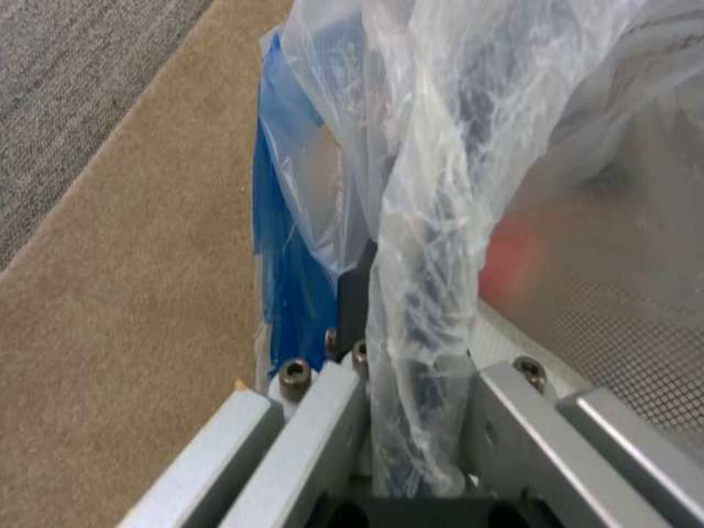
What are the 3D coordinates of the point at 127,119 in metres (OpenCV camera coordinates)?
(-0.295, -0.145, 0.467)

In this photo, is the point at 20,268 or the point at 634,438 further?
the point at 20,268

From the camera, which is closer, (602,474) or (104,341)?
(602,474)

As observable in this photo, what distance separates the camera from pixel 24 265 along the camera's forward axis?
39.4 cm

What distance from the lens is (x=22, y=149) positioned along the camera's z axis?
428 millimetres

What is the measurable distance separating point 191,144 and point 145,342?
20.4 centimetres

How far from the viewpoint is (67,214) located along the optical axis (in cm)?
41.9

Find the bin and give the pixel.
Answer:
(294, 293)

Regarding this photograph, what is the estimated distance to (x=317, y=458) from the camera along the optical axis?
7.0cm

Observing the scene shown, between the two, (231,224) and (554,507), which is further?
(231,224)

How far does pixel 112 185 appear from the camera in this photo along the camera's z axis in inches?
17.36

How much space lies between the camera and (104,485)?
14.29 inches

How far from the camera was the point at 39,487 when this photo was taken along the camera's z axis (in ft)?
1.146

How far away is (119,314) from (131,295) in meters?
0.020

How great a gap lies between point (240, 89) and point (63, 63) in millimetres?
225

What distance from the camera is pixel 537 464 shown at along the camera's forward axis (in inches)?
2.80

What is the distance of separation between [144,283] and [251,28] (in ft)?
1.104

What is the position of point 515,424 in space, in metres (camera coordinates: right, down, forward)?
(0.036, 0.026, 0.077)
